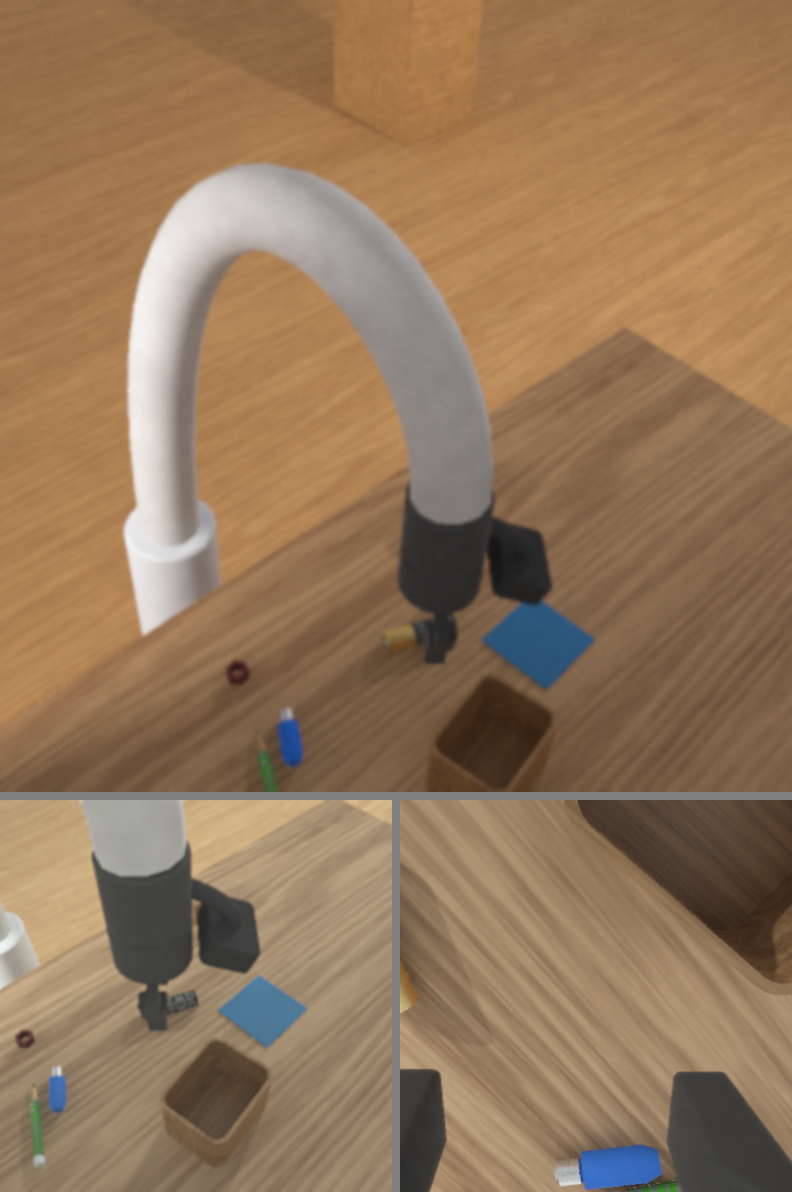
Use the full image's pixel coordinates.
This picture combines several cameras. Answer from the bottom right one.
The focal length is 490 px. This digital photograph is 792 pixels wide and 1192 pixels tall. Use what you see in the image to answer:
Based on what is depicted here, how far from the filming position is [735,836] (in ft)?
0.62

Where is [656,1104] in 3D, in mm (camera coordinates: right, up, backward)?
(29, -52, -240)

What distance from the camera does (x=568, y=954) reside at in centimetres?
20.7

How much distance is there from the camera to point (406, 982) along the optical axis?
193 mm

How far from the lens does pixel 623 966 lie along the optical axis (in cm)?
21.1

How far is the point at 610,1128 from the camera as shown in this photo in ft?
0.80

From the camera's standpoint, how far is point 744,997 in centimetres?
22.1

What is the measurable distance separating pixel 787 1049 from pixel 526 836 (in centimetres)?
15.0

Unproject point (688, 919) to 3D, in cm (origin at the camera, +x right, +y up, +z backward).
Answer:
(2.6, 2.1, -13.9)

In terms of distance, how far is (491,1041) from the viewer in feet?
0.73

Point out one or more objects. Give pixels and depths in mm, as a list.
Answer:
- plug (610, 1167): 234 mm

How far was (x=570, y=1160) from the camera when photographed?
0.24 m
